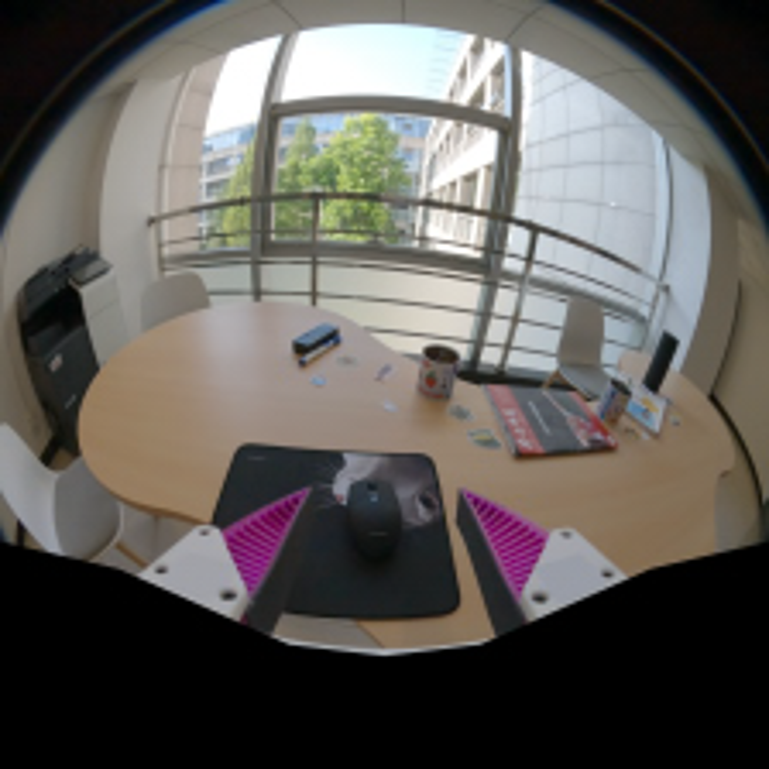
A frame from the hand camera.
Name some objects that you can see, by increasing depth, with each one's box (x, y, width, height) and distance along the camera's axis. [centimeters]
black mouse pad: [213, 443, 247, 175]; 27.5 cm
black computer mouse: [347, 481, 55, 79]; 31.5 cm
mug: [597, 378, 35, 44]; 52.1 cm
mug: [419, 343, 41, 55]; 53.7 cm
red and black magazine: [484, 384, 134, 73]; 53.8 cm
white chair: [141, 271, 68, 59]; 106.6 cm
white chair: [542, 299, 66, 99]; 143.0 cm

